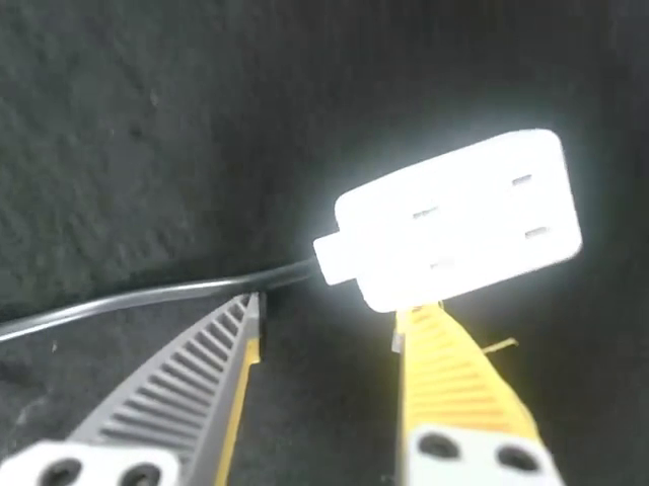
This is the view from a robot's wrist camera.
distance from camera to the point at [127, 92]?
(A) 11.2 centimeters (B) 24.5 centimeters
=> (A) 11.2 centimeters
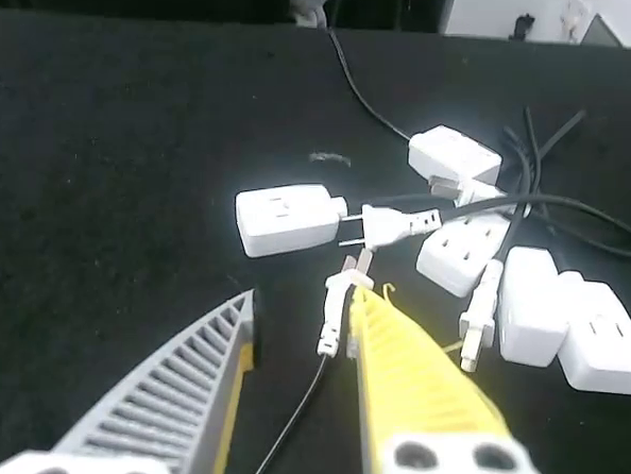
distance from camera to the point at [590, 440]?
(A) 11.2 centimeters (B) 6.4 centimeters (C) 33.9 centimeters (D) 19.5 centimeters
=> (D) 19.5 centimeters
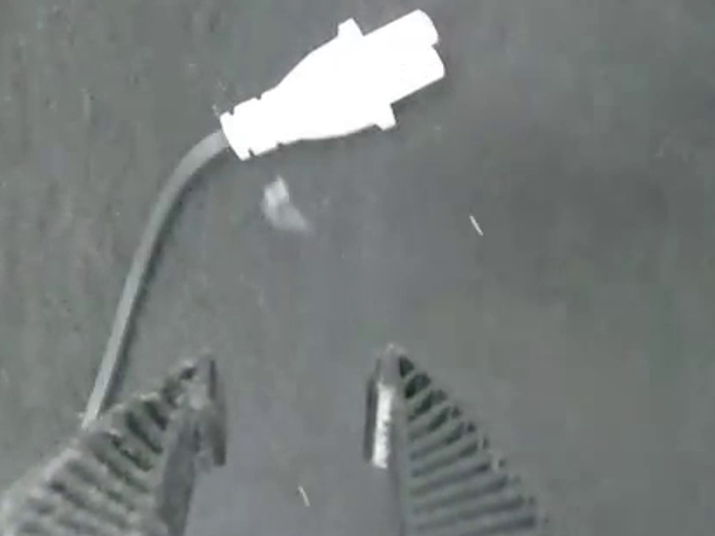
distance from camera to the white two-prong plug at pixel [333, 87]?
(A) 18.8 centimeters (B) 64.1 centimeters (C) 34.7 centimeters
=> (A) 18.8 centimeters
